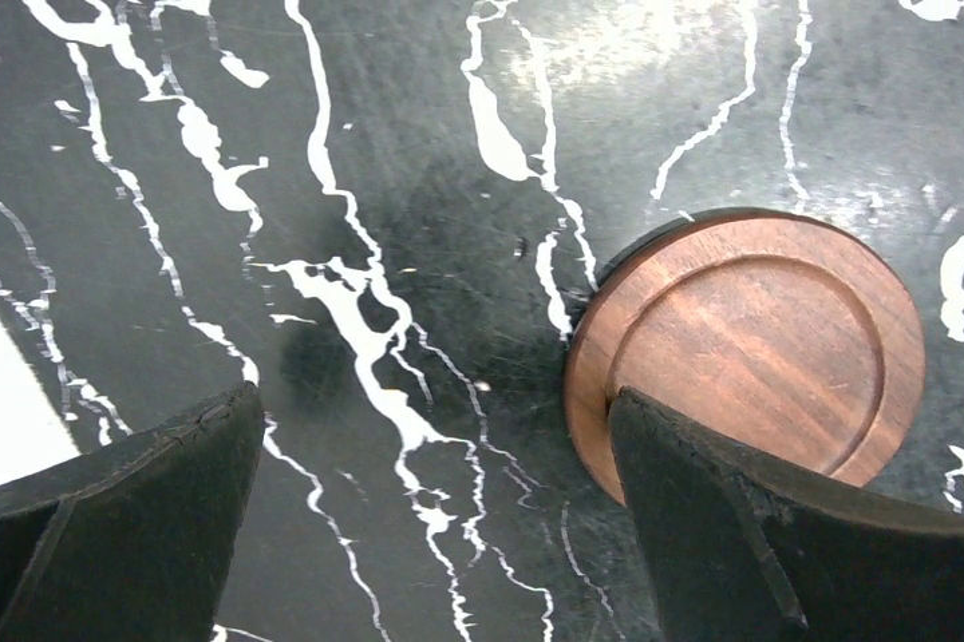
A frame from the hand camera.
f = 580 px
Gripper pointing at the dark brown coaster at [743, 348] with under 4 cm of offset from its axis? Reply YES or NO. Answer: NO
